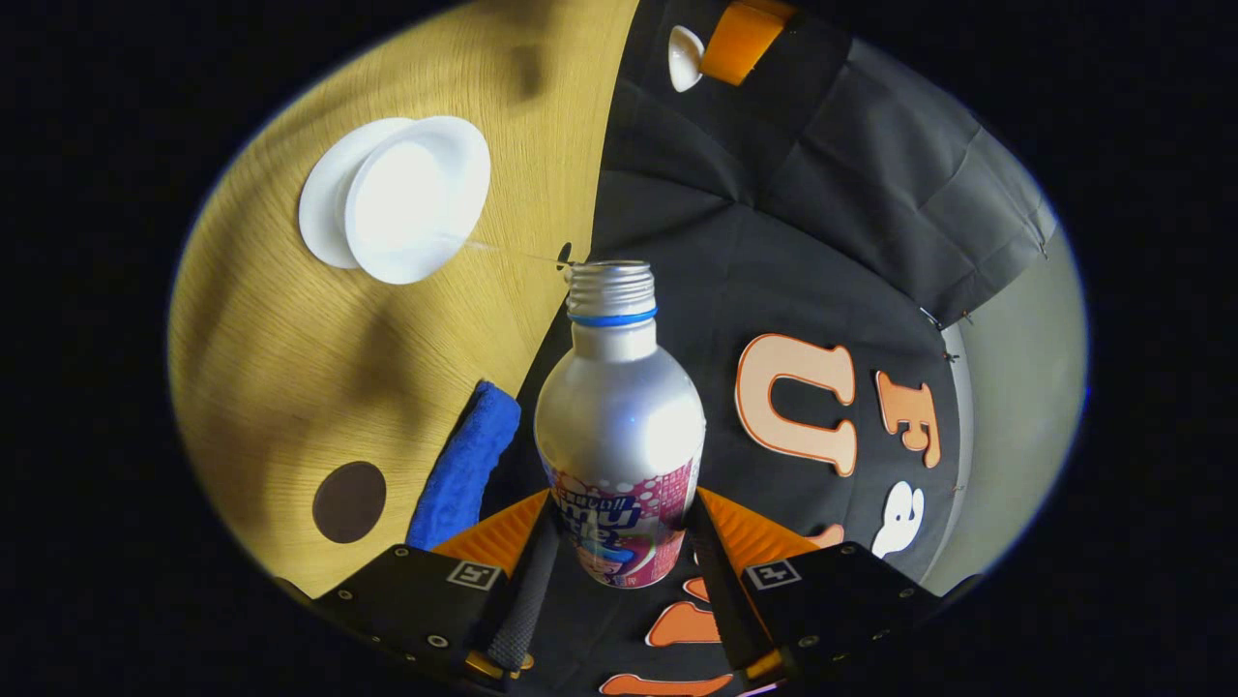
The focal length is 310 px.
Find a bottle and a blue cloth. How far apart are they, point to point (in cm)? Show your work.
Bottle: pixel (621, 414), depth ≈ 8.3 cm
Blue cloth: pixel (449, 506), depth ≈ 33.6 cm
Difference in the image plane ≈ 32.9 cm
Depth difference = 33.6 - 8.3 = 25.3 cm
Distance = sqrt(difference in the image plane^2 + depth difference^2) = sqrt(32.9^2 + 25.3^2) = 41.5 cm
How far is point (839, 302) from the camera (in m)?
0.576
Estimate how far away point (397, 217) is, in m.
0.123
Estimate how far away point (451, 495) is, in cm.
34.0
